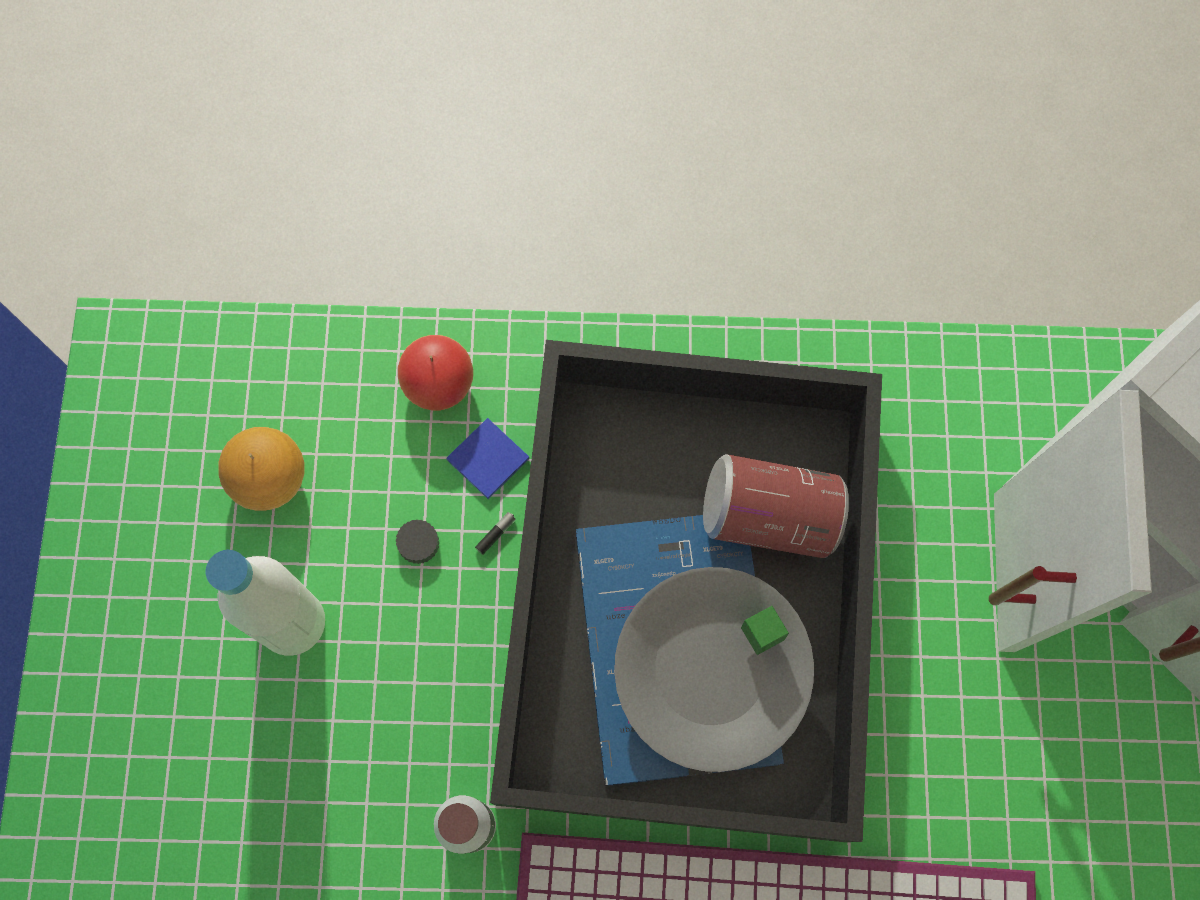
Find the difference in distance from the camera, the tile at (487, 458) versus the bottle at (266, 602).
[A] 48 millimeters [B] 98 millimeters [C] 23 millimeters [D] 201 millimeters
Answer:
D
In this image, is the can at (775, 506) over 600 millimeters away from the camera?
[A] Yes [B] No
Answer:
A
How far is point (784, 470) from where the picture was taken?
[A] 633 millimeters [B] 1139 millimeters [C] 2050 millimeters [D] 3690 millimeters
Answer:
B
